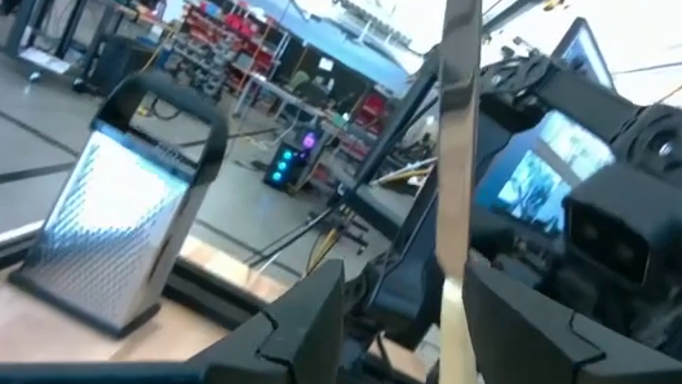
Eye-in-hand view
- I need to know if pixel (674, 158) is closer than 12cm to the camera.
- No
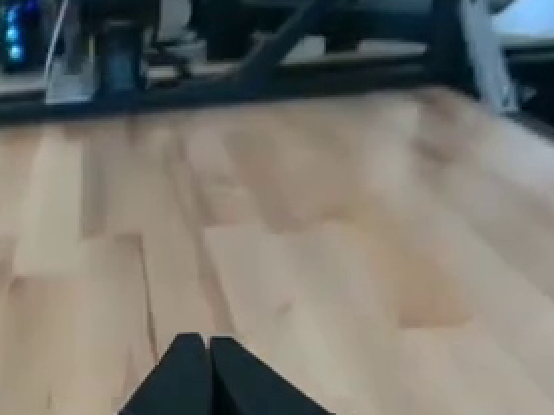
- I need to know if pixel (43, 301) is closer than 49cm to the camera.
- Yes
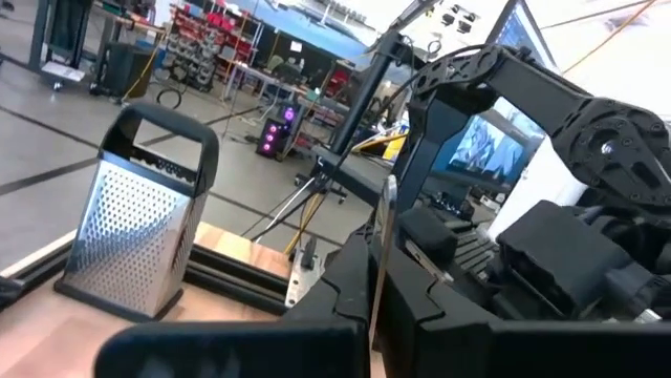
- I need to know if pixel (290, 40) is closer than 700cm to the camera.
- Yes
